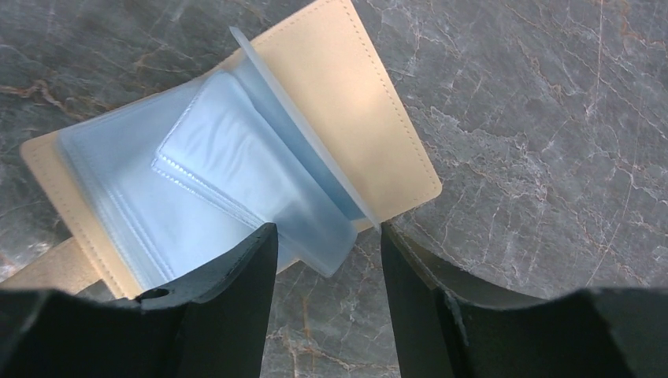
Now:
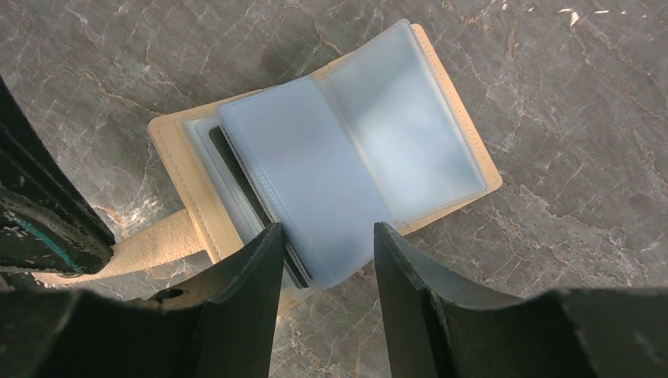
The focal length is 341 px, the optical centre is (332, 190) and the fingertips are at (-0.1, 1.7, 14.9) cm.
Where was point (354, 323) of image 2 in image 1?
[294, 279]
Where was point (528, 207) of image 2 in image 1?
[441, 127]
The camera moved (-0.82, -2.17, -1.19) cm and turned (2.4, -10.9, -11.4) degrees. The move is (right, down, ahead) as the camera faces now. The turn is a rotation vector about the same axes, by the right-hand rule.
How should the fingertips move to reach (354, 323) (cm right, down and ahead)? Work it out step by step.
Match in image 1: (294, 279)
Lens distortion: small
Corrected for the turn = (294, 279) rotated by (-2.4, 10.9, 11.4) degrees = (340, 291)
Parallax in y = 291 - 323 = -32 px
Pixels from centre = 291 - 190 = 101 px
Depth = (focal length · move down - pixels from centre · move ahead) / parallax = (341 · (-2.17) - 101 · (-1.19)) / (-32) = (-739.97 - (-120.19)) / (-32) = -619.78 / (-32) = 19.4 cm
Right of the camera = (x - centre x) · depth / focal length = (354 - 332) · 19.4 / 341 = 1.3 cm
Down from the camera = (y - centre y) · depth / focal length = (323 - 190) · 19.4 / 341 = 7.6 cm
From the fingertips = (right, down, depth) - fingertips = (1.3, 7.6, 19.4) - (-0.1, 1.7, 14.9) = (1.4, 5.9, 4.5) cm
Is that point where the fingertips would close? no
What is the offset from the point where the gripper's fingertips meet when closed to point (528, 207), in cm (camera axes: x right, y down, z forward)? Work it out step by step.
Match in image 1: (441, 127)
Lens distortion: small
Corrected for the turn = (441, 127) rotated by (-2.4, 10.9, 11.4) degrees = (527, 168)
Parallax in y = 168 - 207 = -39 px
Pixels from centre = 168 - 190 = -22 px
Depth = (focal length · move down - pixels from centre · move ahead) / parallax = (341 · (-2.17) - (-22) · (-1.19)) / (-39) = (-739.97 - 26.18) / (-39) = -766.15 / (-39) = 19.6 cm
Right of the camera = (x - centre x) · depth / focal length = (528 - 332) · 19.6 / 341 = 11.3 cm
Down from the camera = (y - centre y) · depth / focal length = (207 - 190) · 19.6 / 341 = 1.0 cm
From the fingertips = (right, down, depth) - fingertips = (11.3, 1.0, 19.6) - (-0.1, 1.7, 14.9) = (11.4, -0.7, 4.7) cm
Is that point where the fingertips would close? no
